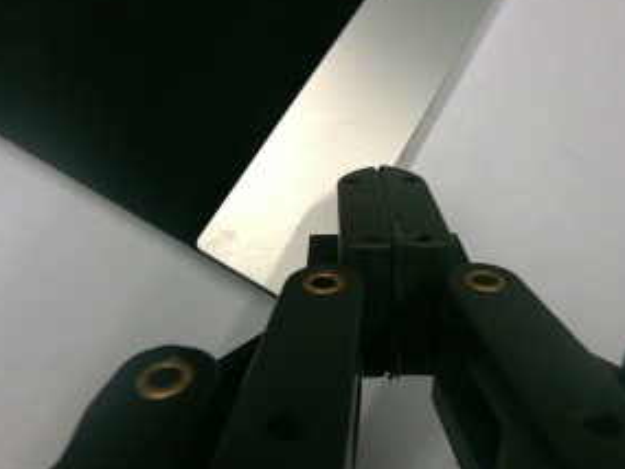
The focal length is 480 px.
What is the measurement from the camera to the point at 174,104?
120 mm

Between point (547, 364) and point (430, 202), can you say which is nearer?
point (547, 364)

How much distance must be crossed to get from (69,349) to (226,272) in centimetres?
3.6

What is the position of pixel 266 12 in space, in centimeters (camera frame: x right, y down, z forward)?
(-1.2, -6.0, 12.9)

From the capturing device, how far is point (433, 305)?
0.265 feet

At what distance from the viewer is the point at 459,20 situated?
0.131 m

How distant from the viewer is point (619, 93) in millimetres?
124

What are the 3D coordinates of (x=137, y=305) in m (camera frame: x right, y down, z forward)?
(-0.038, 0.016, 0.107)

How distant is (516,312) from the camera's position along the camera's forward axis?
0.066 metres

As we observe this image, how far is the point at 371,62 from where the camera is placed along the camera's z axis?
127 mm

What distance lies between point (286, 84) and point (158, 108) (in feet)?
0.105

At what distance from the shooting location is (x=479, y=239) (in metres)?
0.111

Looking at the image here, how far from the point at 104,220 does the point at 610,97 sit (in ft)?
0.440

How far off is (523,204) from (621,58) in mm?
58

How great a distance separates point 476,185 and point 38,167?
0.106 meters

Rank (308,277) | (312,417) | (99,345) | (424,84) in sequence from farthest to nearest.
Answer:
(424,84) → (99,345) → (308,277) → (312,417)

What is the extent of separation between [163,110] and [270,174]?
0.031 meters

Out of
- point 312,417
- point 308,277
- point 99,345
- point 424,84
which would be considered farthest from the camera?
point 424,84

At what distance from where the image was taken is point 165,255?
0.110m

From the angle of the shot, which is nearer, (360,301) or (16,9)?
(360,301)

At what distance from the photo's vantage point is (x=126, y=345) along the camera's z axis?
104 millimetres

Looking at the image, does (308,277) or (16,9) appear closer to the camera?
(308,277)

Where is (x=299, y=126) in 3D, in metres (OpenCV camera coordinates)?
(-0.003, -0.027, 0.120)
